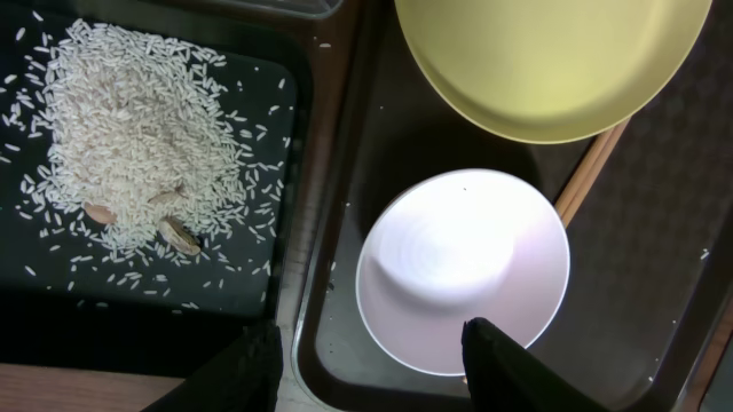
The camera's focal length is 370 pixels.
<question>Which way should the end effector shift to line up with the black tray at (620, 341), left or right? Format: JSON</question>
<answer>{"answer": "right"}</answer>
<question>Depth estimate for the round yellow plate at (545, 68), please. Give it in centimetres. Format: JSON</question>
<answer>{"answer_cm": 22.5}</answer>
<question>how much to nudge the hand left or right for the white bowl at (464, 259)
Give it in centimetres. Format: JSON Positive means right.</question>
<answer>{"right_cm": 6.3}</answer>
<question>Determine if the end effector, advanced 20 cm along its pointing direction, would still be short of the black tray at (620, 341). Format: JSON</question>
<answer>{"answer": false}</answer>
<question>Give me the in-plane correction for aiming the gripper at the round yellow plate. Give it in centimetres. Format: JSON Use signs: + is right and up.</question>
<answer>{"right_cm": 10.8, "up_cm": 4.9}</answer>
